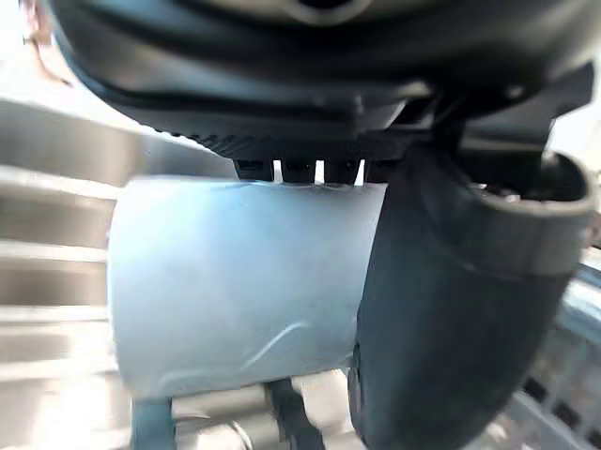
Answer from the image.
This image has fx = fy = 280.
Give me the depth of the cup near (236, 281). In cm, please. 7.3
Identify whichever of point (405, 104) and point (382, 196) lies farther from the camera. point (382, 196)
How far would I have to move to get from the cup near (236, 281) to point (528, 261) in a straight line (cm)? 6.1
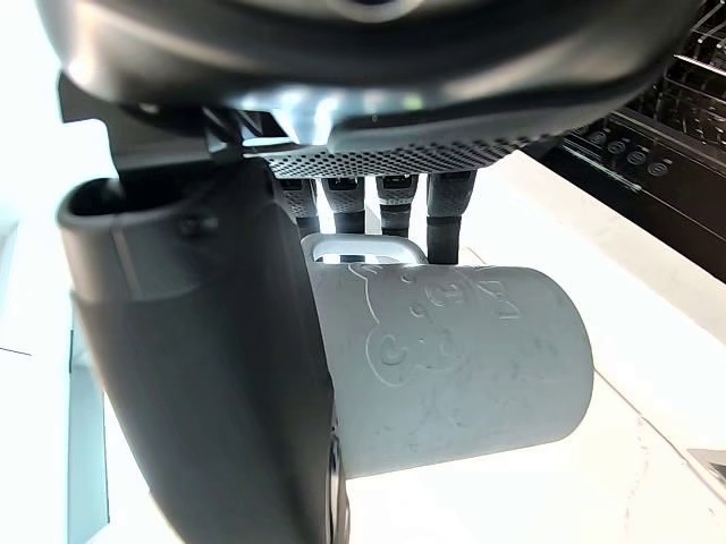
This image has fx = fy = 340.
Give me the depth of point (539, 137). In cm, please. 6.5
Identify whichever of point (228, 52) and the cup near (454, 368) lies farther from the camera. cup near (454, 368)
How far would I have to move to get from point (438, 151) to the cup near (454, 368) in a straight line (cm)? 5.7
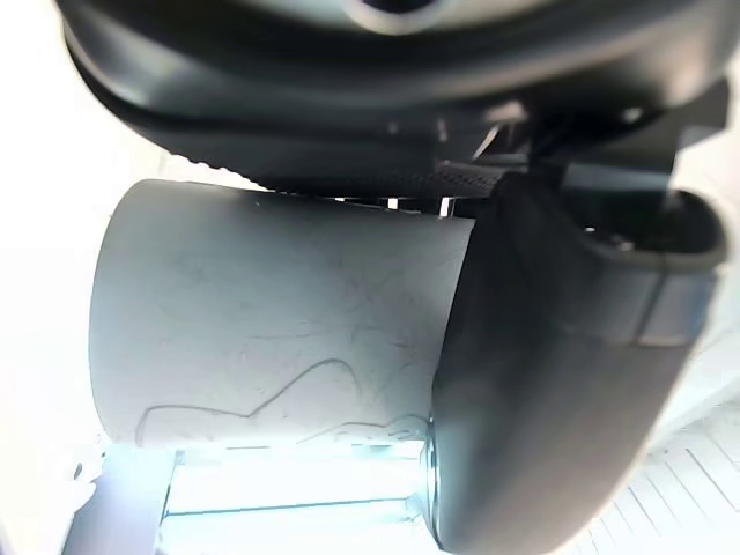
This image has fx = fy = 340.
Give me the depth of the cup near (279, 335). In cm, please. 7.6
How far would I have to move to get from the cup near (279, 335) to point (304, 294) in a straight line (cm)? 1.1
